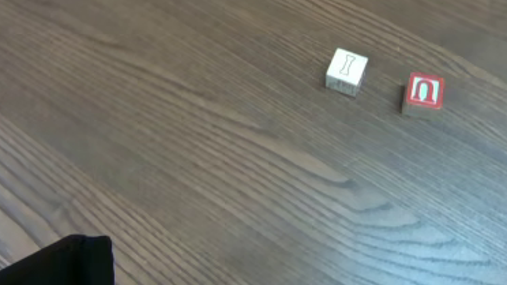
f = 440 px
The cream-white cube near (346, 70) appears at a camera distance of 16 inches.
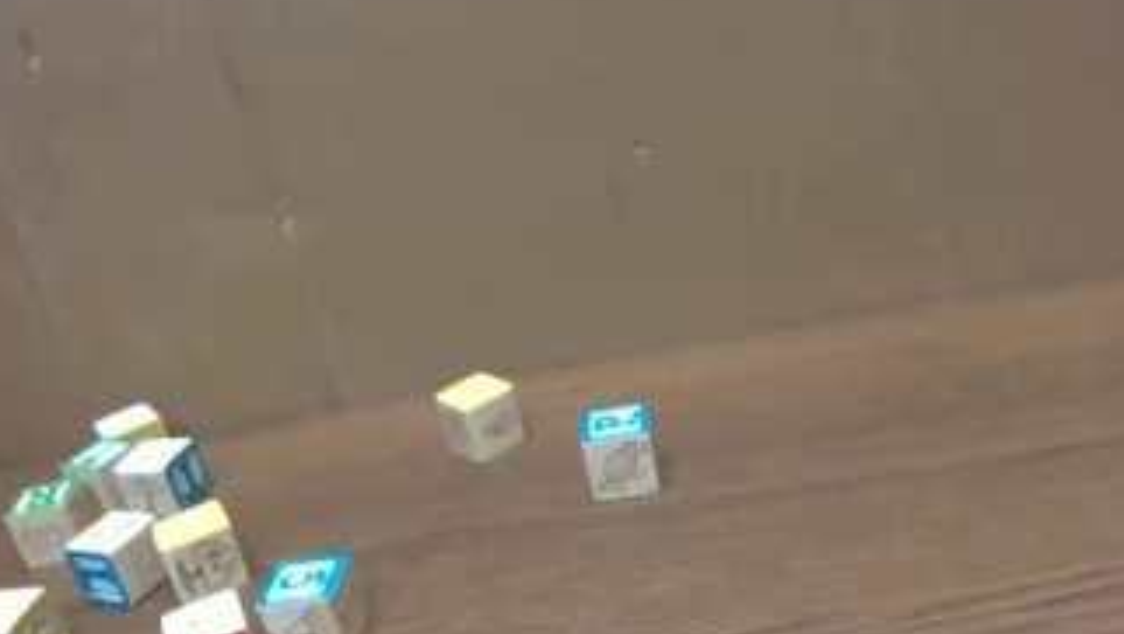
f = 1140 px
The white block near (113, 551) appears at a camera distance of 19 inches.
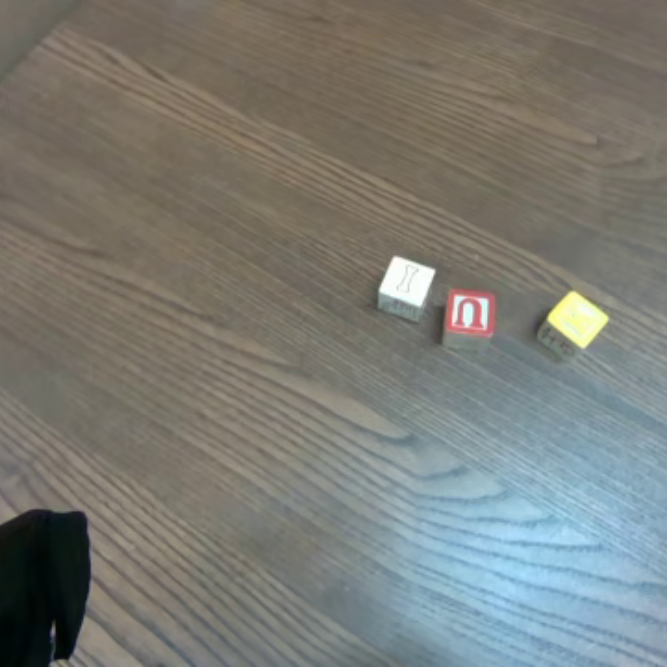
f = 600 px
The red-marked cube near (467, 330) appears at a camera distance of 15 inches.
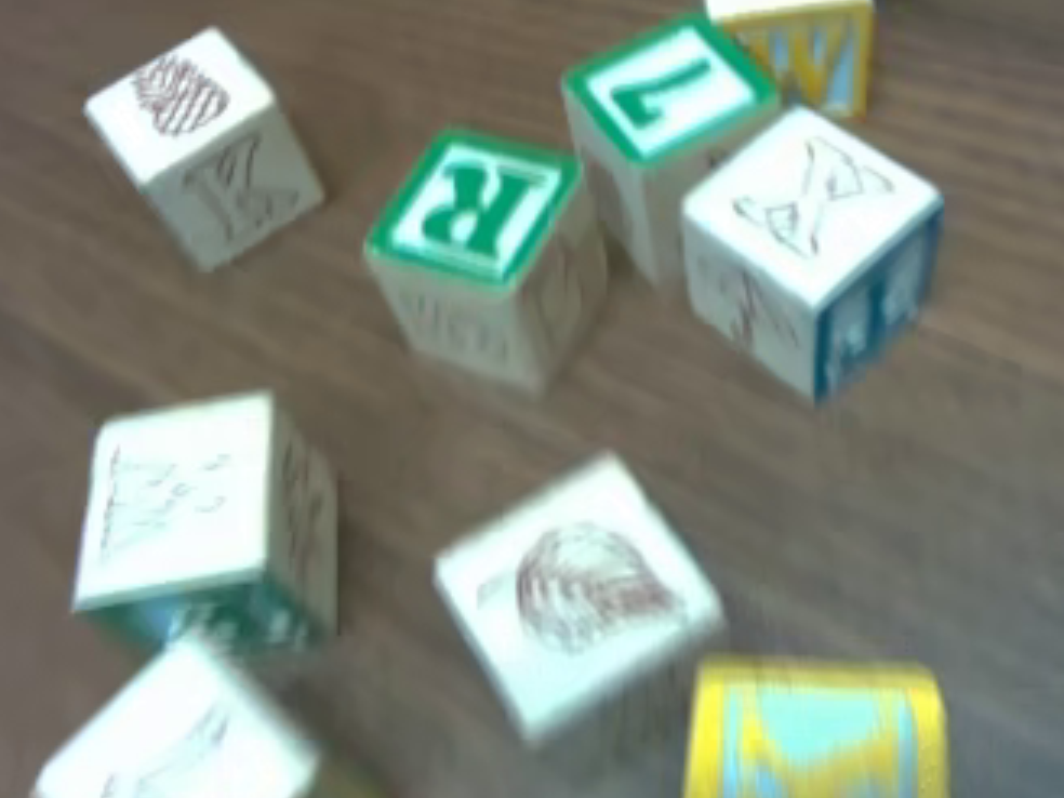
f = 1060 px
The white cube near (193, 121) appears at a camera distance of 8 inches.
